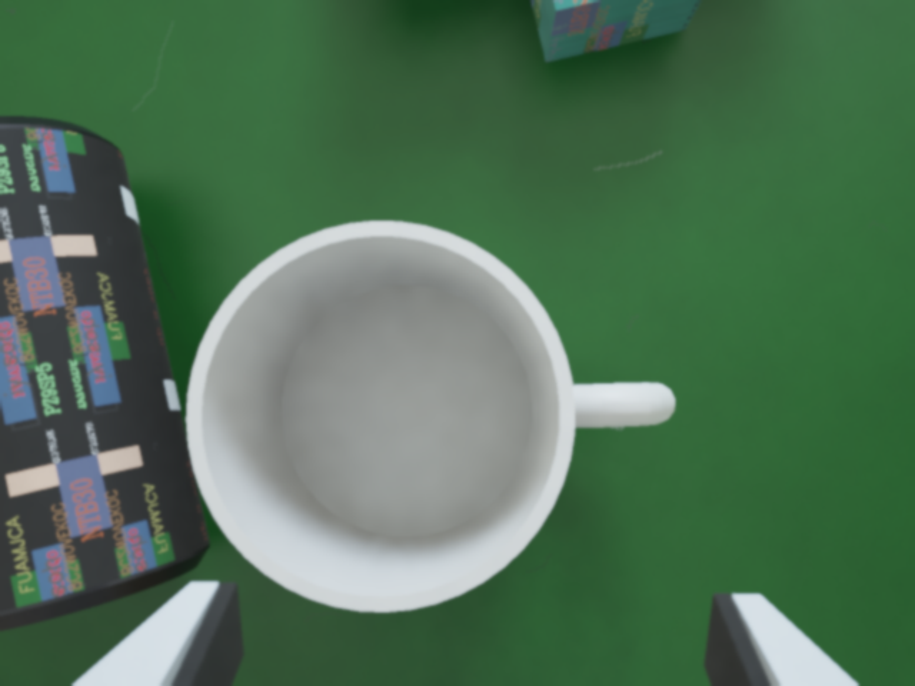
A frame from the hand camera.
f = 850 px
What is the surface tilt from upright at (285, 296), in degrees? 1°.
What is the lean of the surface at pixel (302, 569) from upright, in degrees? 1°.
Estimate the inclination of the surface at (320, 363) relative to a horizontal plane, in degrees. 0°.
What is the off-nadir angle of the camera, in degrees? 4°.
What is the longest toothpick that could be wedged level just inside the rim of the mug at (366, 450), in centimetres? 7.9 cm.
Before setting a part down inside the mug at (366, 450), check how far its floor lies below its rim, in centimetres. 6.7 cm.
